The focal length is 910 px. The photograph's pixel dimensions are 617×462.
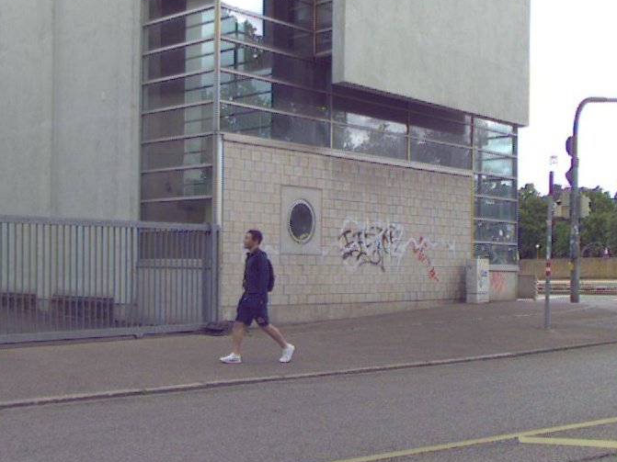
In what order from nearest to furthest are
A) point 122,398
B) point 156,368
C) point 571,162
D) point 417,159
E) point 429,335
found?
1. point 122,398
2. point 156,368
3. point 429,335
4. point 417,159
5. point 571,162

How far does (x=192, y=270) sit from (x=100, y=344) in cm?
434

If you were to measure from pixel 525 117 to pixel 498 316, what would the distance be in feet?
26.4

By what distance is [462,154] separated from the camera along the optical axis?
24.8 meters

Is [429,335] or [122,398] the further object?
[429,335]

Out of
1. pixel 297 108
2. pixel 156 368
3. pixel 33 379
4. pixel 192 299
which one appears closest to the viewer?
pixel 33 379

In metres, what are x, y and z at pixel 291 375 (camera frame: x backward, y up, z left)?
(-11.23, -1.72, 0.24)

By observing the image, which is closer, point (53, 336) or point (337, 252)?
point (53, 336)

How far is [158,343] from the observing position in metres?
13.7

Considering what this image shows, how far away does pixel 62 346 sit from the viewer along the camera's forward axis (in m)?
13.0

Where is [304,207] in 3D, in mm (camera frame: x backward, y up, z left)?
(-19686, 490, 120)

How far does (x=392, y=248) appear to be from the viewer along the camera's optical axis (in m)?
22.1

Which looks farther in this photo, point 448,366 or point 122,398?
point 448,366

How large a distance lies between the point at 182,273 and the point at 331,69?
5.10 metres

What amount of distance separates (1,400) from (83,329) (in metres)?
5.85

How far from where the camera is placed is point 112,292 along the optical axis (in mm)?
18939

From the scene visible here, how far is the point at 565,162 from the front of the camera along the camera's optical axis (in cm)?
2720

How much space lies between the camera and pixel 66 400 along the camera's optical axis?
9.11 metres

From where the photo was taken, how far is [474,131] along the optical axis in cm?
2517

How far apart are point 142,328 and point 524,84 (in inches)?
537

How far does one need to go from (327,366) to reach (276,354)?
3.29 feet

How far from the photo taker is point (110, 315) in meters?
15.4

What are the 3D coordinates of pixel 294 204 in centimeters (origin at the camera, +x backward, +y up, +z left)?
(-1997, 56, 34)
